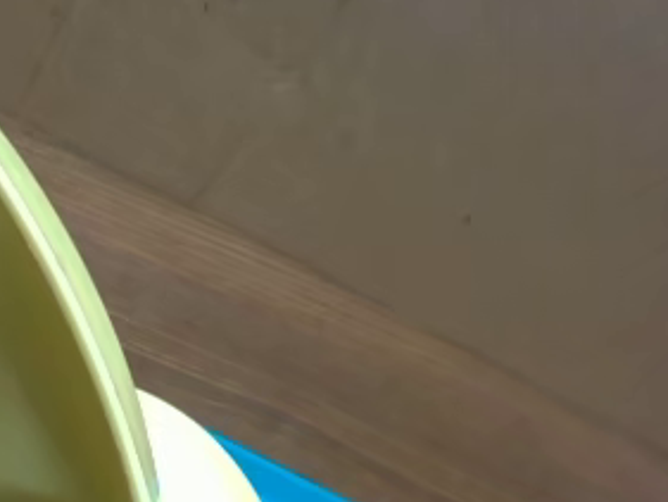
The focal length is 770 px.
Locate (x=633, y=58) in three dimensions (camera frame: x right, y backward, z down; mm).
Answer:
(179, -534, -118)

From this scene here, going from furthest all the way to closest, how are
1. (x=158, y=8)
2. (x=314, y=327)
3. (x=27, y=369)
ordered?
(x=314, y=327)
(x=158, y=8)
(x=27, y=369)

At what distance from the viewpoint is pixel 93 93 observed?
20.34 inches

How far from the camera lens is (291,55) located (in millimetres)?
513

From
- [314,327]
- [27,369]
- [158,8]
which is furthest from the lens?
[314,327]

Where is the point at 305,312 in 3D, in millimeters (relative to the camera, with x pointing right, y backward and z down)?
(-23, -580, 46)

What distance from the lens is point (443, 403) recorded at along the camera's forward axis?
0.616 metres

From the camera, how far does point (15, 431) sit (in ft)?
0.303

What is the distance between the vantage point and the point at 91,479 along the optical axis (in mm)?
91

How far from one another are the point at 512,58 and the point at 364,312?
0.217m

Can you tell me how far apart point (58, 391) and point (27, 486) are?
0.016 meters

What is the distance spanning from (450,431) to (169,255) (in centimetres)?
24.6

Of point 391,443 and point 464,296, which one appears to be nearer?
point 391,443

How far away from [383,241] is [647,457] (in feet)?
1.130

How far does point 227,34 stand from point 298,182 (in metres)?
0.123

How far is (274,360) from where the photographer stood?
0.523 m

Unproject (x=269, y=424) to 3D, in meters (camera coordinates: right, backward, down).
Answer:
(-0.040, -0.479, 0.108)

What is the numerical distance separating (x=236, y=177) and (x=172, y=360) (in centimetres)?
16.3

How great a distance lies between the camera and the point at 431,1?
50.0cm

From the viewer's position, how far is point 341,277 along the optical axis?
0.632m

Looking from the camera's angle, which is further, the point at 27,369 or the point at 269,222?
the point at 269,222

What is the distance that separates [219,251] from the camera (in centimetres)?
56.3

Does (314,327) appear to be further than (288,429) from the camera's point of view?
Yes
